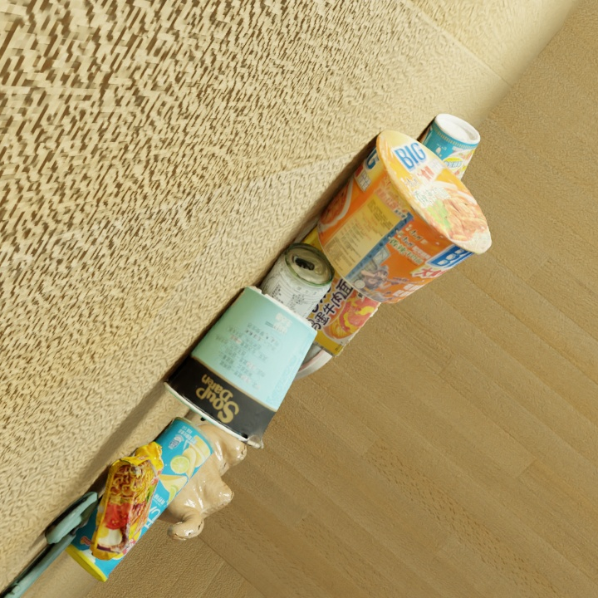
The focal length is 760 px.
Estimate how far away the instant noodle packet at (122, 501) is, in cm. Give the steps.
Edges: (143, 445), (107, 559)
Actual size across the view ~ 13.2 cm
Apparent size = sqrt((143 - 107)**2 + (559 - 445)**2) = 120 px
Depth = focal length * actual size / apparent size = 760 * 13.2 / 120 = 83.6 cm
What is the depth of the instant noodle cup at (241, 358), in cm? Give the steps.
Edges: (280, 303), (207, 420)
Actual size across the view ~ 12.6 cm
Apparent size = sqrt((280 - 207)**2 + (420 - 303)**2) = 138 px
Depth = focal length * actual size / apparent size = 760 * 12.6 / 138 = 69.4 cm
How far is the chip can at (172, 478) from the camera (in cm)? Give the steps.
Edges: (197, 429), (81, 567)
Actual size across the view ~ 22.6 cm
Apparent size = sqrt((197 - 81)**2 + (567 - 429)**2) = 180 px
Depth = focal length * actual size / apparent size = 760 * 22.6 / 180 = 95.4 cm
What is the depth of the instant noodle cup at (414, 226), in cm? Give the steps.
Edges: (376, 137), (488, 249)
Actual size across the view ~ 15.7 cm
Apparent size = sqrt((488 - 376)**2 + (249 - 137)**2) = 158 px
Depth = focal length * actual size / apparent size = 760 * 15.7 / 158 = 75.5 cm
